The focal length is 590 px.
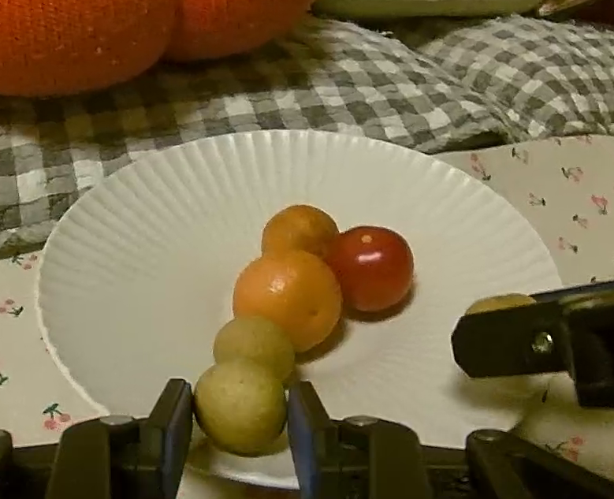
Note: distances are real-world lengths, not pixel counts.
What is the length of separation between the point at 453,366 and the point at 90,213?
16.8 centimetres

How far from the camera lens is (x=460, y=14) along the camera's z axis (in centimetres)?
53.0

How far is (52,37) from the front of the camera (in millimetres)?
253

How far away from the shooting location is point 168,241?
10.46 inches

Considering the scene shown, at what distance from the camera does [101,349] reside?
0.193 meters

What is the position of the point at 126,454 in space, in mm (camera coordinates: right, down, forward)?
(-34, 40, 105)

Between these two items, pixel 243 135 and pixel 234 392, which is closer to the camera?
pixel 234 392

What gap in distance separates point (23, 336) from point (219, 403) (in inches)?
5.26

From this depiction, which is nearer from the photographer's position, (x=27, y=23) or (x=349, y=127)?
(x=27, y=23)

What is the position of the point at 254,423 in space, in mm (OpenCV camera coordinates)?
(-13, 45, 146)

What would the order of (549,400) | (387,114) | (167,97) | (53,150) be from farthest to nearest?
(387,114)
(167,97)
(53,150)
(549,400)

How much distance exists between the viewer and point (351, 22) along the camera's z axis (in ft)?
1.751

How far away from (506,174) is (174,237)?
8.32 inches

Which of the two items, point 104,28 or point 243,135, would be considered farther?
point 243,135

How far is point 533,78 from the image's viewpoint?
1.437 ft

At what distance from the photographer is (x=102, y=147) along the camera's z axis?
0.297m

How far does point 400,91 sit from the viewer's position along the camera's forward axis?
1.251ft

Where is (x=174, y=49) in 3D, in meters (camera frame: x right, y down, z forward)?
(-0.073, -0.114, 0.313)

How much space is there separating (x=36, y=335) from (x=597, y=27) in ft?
2.016

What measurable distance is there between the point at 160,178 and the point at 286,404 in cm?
16.7

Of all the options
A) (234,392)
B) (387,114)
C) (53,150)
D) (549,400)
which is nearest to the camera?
(234,392)

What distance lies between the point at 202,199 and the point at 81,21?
0.356 ft

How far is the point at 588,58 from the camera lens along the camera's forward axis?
0.476 meters
